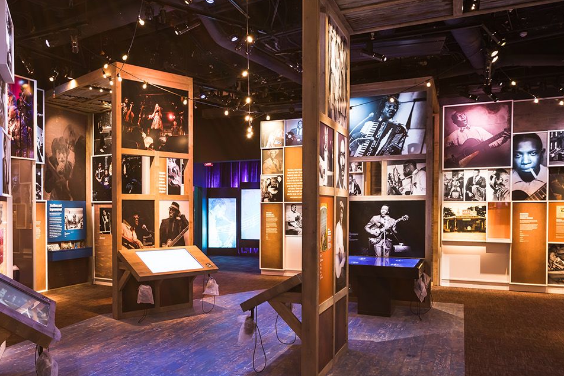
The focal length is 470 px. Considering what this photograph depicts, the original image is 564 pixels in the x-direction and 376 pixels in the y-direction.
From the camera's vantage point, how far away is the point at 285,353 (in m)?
5.60

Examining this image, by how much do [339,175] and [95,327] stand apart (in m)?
4.00

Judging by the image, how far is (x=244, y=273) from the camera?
41.9 ft

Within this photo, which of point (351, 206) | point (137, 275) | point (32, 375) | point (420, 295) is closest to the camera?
point (32, 375)

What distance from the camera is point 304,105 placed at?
4603 millimetres

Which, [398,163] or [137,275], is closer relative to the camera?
[137,275]

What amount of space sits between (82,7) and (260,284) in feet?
22.3

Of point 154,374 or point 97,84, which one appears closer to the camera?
point 154,374

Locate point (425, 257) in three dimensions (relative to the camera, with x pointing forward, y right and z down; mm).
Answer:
(8567, 2350, 1214)

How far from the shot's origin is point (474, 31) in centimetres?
858

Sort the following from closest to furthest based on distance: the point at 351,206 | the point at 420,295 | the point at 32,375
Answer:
1. the point at 32,375
2. the point at 420,295
3. the point at 351,206

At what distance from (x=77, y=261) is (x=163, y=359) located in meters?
5.87

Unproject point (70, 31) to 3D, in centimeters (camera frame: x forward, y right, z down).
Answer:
(765, -362, -268)

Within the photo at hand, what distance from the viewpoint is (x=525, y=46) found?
10487 millimetres

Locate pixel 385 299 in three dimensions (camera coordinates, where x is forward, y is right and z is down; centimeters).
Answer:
(797, 160, 183)

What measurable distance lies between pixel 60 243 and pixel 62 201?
0.92m

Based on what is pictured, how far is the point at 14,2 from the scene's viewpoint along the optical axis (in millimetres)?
7566

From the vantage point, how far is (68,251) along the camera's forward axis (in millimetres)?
9542

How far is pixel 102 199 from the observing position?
34.6ft

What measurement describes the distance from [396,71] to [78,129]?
24.9 ft

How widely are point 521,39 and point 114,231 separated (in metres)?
7.46

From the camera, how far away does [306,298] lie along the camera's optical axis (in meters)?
4.52

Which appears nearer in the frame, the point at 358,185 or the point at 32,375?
the point at 32,375
